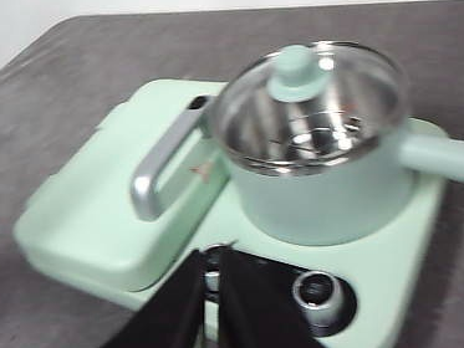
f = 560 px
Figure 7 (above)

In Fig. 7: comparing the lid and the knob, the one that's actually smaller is the knob.
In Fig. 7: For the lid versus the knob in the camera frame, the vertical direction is up.
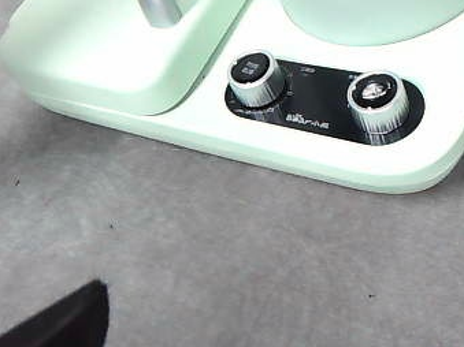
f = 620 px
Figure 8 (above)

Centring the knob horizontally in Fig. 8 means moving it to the left.
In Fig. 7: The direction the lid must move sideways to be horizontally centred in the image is left.
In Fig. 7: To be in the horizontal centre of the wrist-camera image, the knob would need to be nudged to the left.
